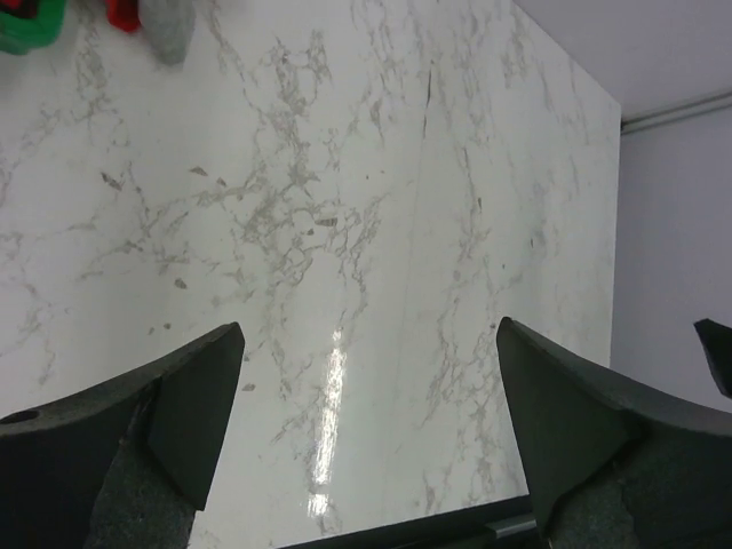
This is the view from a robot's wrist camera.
The spot at column 375, row 406 sits 0.465 m from the camera.
The z-distance from the camera to the spot at column 516, row 228 is 0.633 m.
Given the spot at column 528, row 189 and the spot at column 604, row 486, the farther one from the lens is the spot at column 528, row 189.
The spot at column 363, row 109 appears at a camera distance of 0.467 m.
The spot at column 106, row 394 sits 0.086 m from the camera.
The spot at column 373, row 361 lies at roughly 0.465 m from the camera.
Between the spot at column 375, row 406 and the spot at column 528, row 189, the distance is 0.397 m.
